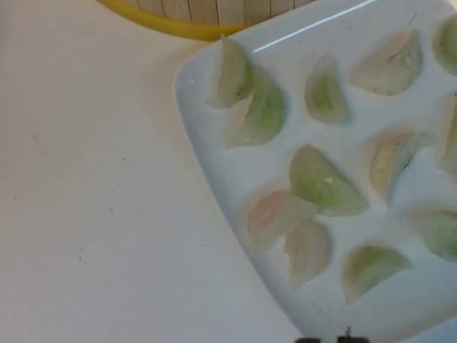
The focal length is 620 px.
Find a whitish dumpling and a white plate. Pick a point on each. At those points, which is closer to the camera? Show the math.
Whitish dumpling: at (374, 262), depth ≈ 38.5 cm
White plate: at (364, 16), depth ≈ 45.1 cm
Depths: 38.5 < 45.1
Answer: whitish dumpling
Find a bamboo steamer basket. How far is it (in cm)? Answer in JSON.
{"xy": [195, 4], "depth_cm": 40.5}
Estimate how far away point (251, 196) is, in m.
0.40
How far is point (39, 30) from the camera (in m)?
0.43
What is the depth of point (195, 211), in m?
0.40
